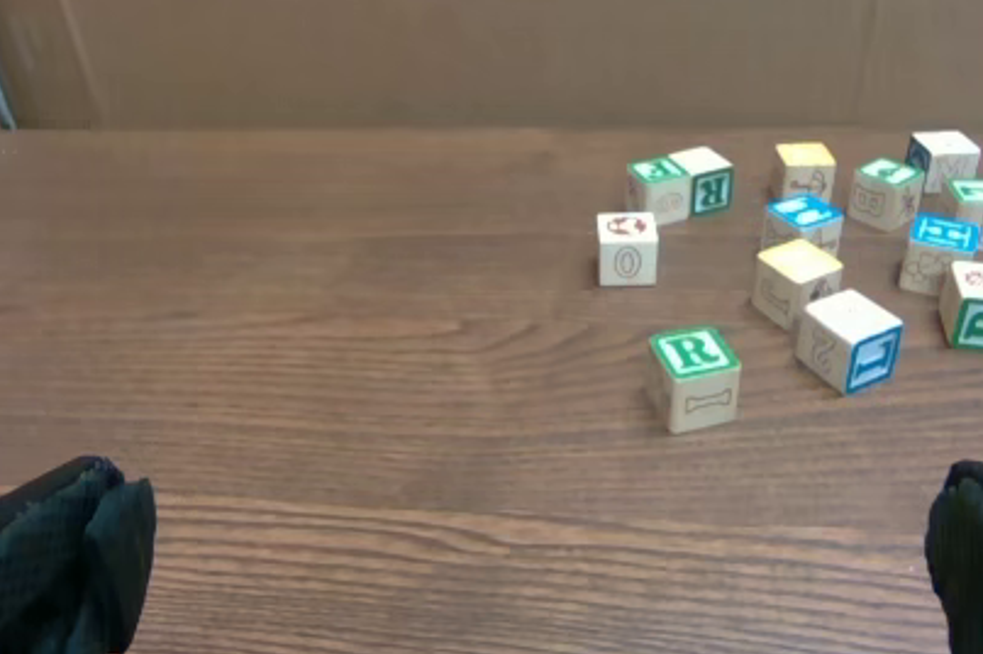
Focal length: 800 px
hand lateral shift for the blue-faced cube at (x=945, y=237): 21.6 cm to the right
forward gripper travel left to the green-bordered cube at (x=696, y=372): 18.9 cm
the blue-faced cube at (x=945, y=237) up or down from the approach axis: down
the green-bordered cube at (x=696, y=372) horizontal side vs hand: right
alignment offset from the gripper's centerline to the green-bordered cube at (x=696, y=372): 7.4 cm to the right, then 12.1 cm down
